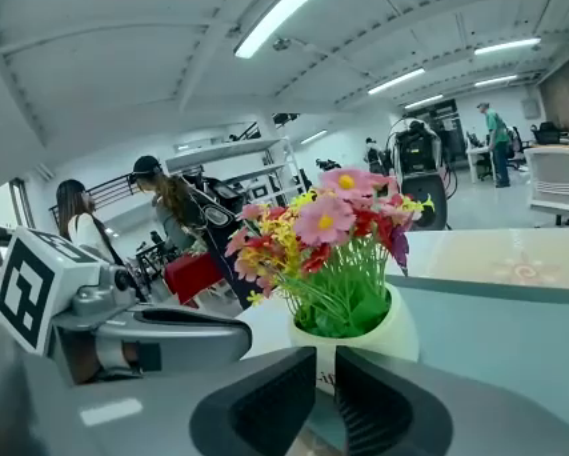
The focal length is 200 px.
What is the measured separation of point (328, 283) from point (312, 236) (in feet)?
0.178

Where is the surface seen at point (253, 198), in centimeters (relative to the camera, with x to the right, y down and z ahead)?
(-44.6, -43.3, 295.9)

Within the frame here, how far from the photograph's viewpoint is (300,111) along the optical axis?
4.183m

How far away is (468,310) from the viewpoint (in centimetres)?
16.3

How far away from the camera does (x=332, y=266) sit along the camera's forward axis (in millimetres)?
137

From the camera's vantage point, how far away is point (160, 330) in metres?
0.109

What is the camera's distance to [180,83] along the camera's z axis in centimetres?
240.5

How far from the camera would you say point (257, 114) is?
3.615 metres

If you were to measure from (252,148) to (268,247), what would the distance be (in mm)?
3377

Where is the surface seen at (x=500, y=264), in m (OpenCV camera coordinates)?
(0.330, 0.050, 0.197)

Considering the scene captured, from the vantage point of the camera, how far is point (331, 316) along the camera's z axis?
0.145 metres

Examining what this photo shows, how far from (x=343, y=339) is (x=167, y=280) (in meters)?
2.307

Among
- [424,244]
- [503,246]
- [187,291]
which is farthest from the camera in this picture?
[187,291]

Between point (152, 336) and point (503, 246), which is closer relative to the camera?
point (152, 336)

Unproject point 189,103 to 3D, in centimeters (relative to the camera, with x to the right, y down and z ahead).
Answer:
(-153.5, -193.3, 289.7)

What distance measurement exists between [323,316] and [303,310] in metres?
0.027

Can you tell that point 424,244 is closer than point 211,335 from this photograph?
No

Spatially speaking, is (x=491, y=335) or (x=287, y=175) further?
(x=287, y=175)

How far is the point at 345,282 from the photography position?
137 millimetres

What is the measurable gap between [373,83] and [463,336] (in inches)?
214.76

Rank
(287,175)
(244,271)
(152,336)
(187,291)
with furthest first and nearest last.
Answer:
(287,175), (187,291), (244,271), (152,336)

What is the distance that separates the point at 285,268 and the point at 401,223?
92 millimetres

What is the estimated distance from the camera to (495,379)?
81 mm
